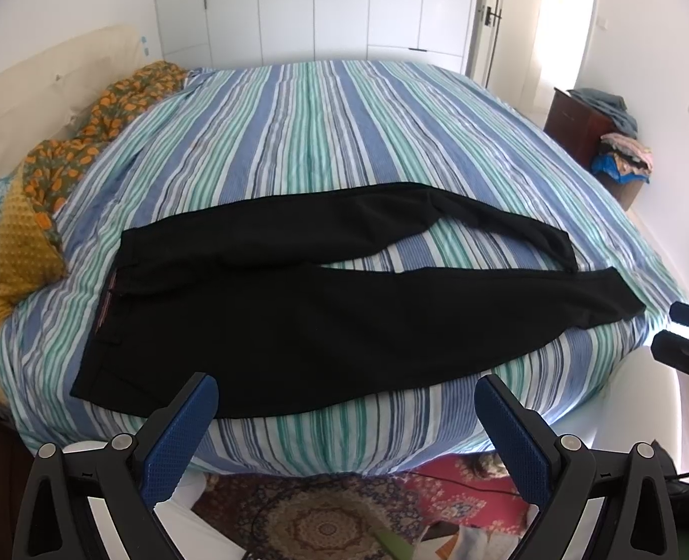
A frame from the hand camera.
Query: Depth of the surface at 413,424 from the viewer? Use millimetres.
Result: 316 millimetres
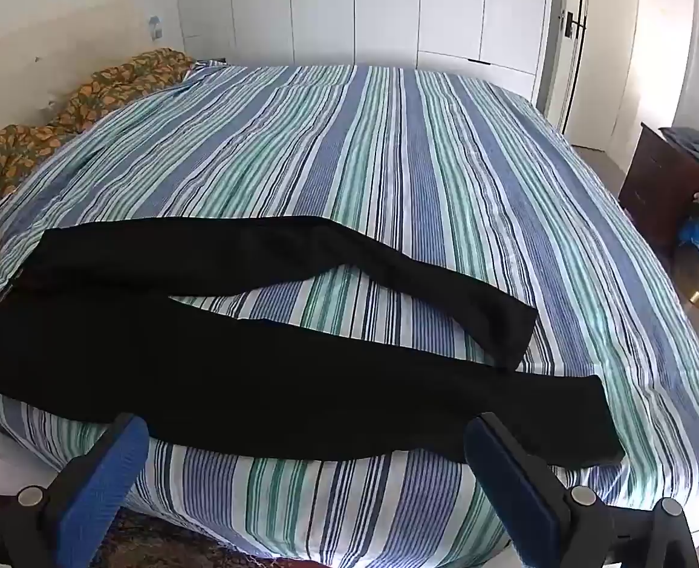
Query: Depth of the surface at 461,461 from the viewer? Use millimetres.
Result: 317 millimetres
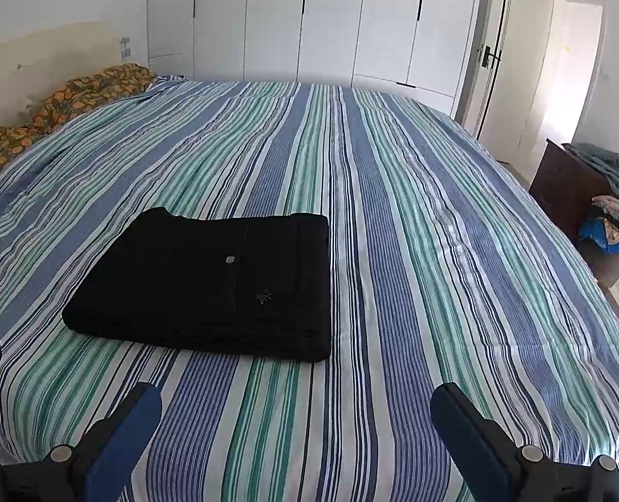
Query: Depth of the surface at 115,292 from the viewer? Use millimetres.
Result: 324 millimetres
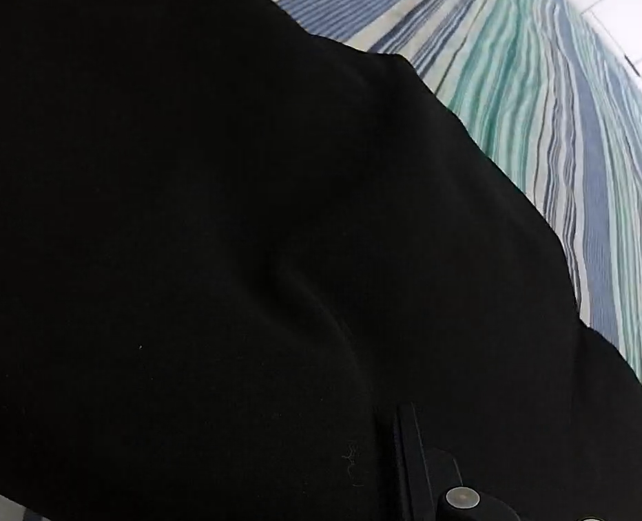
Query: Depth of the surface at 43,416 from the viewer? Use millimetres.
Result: 76 millimetres
